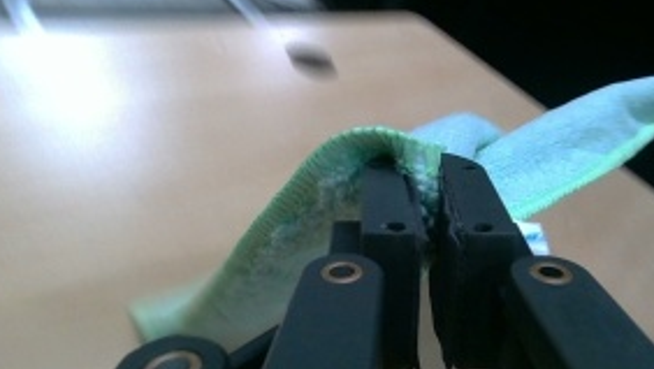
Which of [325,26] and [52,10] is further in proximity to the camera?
[52,10]

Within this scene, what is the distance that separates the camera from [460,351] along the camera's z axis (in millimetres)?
84

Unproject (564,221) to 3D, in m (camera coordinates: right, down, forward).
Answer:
(0.202, 0.031, 0.407)

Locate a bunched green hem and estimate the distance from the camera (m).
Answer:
(379, 154), 0.116 m

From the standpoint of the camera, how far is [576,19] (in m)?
0.91

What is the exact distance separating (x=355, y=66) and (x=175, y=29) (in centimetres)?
17.1

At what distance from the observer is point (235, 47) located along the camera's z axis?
0.48 metres

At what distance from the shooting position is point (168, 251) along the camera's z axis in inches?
11.30

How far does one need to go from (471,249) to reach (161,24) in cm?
45.4

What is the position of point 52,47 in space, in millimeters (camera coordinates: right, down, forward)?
(-202, -101, 402)

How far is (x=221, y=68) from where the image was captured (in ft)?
1.46

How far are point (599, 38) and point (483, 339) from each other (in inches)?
38.11

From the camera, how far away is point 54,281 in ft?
0.84

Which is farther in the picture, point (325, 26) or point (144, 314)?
point (325, 26)

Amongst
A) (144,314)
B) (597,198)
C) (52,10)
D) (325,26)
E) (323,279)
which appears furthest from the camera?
(52,10)

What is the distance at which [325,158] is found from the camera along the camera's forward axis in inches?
4.94

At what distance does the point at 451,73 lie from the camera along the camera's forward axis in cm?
56.8

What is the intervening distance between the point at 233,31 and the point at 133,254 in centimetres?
28.6
